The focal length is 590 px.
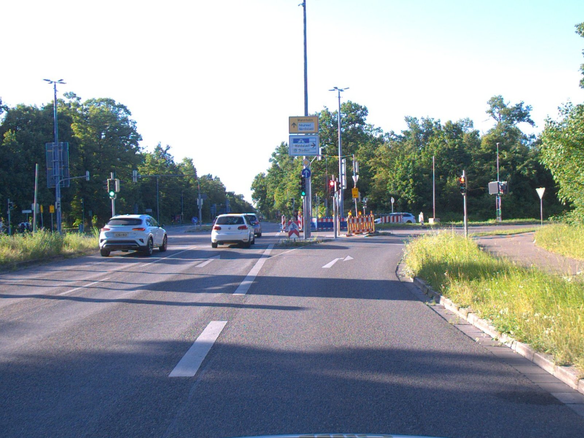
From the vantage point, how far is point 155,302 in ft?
35.1

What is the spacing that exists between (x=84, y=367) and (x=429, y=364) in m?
3.60

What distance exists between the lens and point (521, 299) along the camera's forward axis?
8.27 metres

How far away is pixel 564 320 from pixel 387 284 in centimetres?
622

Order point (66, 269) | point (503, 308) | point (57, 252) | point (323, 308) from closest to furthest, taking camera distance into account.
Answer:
point (503, 308), point (323, 308), point (66, 269), point (57, 252)

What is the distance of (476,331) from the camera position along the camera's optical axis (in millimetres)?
7839

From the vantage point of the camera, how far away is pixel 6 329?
27.6ft

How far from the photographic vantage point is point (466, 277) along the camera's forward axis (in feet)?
35.9

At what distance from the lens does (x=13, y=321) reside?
29.3 ft

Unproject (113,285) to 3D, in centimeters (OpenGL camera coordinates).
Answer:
(-395, -140, -1320)

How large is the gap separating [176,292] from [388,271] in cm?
647

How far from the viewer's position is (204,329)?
26.4 ft

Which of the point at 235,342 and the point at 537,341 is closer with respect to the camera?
the point at 537,341

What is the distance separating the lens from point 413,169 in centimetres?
7921

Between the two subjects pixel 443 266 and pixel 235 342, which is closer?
pixel 235 342

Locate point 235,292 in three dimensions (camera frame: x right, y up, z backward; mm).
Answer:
(-1134, -1410, -11945)

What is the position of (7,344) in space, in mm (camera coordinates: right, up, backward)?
(-3505, -1477, -7410)

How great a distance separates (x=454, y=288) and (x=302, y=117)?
85.6 ft

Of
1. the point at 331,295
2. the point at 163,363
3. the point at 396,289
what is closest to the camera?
the point at 163,363

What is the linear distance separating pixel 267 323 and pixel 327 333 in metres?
1.05

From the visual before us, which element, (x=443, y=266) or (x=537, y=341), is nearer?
(x=537, y=341)

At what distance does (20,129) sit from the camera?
81.1m

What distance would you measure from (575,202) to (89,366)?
1924 cm
